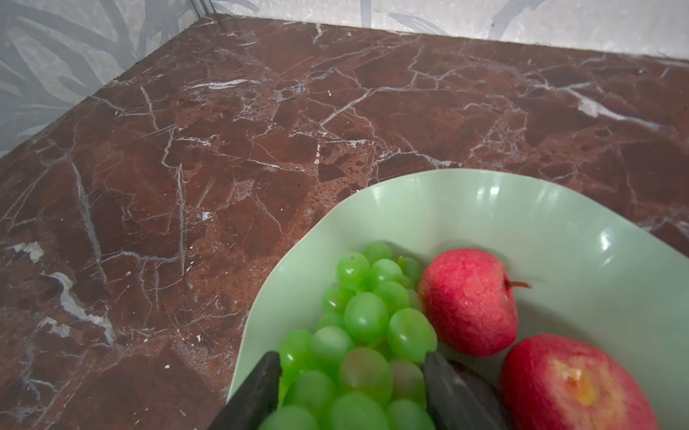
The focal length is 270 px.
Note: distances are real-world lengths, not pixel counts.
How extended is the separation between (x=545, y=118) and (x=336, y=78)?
9.68 inches

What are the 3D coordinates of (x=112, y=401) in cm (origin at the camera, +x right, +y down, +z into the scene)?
(-16.2, 12.2, 19.4)

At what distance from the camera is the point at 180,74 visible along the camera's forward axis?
43.7 centimetres

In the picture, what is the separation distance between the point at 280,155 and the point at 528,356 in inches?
10.37

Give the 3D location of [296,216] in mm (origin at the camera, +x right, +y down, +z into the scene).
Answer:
(-44, 1, 252)

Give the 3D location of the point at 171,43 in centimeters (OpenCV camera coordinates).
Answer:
(-32.5, -30.2, 50.8)

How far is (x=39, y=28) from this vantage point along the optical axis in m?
0.421

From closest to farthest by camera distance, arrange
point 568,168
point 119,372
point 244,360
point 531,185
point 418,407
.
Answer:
1. point 418,407
2. point 244,360
3. point 531,185
4. point 119,372
5. point 568,168

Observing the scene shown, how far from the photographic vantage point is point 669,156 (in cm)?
22.1

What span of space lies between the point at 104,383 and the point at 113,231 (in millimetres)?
141

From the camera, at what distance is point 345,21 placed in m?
0.469

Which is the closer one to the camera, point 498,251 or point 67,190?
point 498,251

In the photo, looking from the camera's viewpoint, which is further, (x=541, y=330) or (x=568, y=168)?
(x=568, y=168)

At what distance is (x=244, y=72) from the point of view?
408 mm

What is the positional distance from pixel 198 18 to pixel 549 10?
2.180 feet

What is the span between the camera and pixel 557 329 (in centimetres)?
16.1

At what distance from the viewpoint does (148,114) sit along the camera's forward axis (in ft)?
1.275

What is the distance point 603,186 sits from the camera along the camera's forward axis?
0.218 metres

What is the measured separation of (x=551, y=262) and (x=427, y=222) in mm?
74

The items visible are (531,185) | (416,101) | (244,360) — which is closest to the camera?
(244,360)

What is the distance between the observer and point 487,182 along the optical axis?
0.165 metres

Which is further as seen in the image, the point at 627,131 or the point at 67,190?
the point at 67,190

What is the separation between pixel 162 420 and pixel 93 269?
158mm
